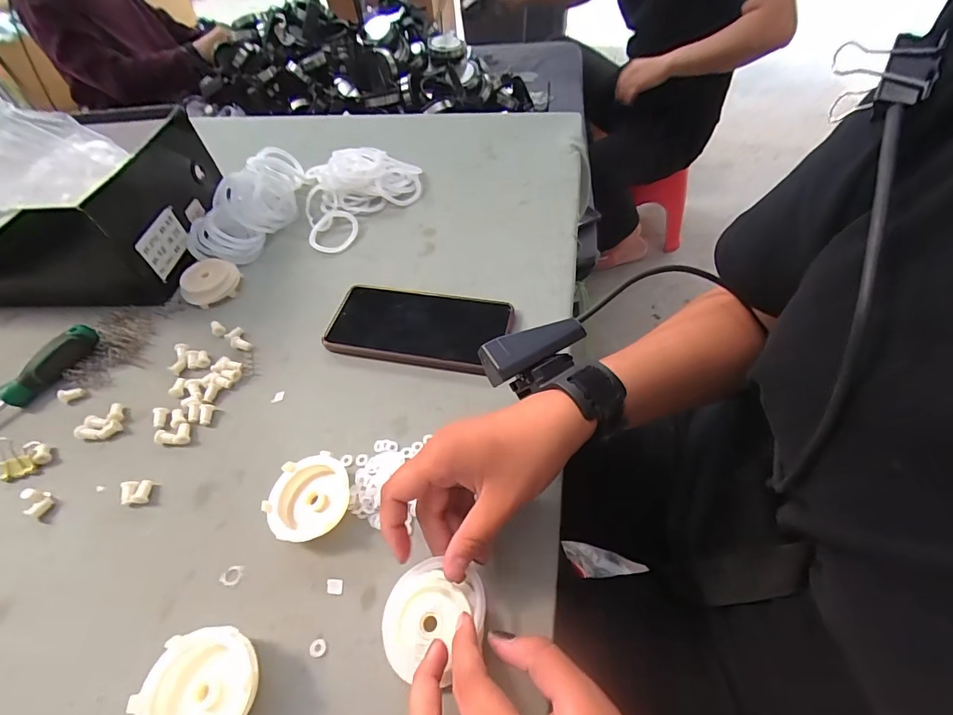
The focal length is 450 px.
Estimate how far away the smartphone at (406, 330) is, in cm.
41.7
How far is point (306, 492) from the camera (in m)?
0.31
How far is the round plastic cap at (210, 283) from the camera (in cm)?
46.7
